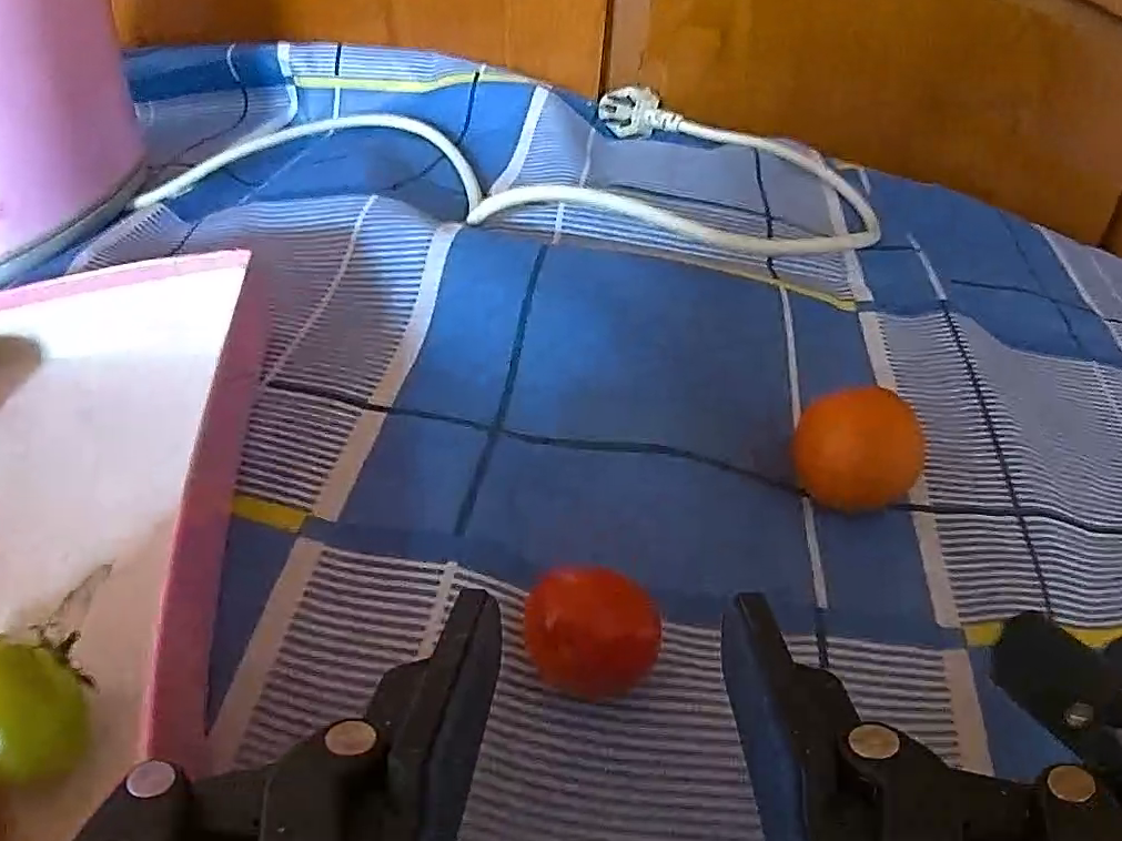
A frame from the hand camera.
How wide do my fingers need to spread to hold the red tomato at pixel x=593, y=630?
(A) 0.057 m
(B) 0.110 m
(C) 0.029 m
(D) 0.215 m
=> C
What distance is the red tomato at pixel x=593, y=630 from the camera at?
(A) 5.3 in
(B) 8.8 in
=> A
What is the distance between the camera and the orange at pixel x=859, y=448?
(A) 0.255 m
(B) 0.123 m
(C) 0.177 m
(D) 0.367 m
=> C
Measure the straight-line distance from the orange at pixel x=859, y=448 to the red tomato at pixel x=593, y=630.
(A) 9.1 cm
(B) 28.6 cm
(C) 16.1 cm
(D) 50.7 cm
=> A
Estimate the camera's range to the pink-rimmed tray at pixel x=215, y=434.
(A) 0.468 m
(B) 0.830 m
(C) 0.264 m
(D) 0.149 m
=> D
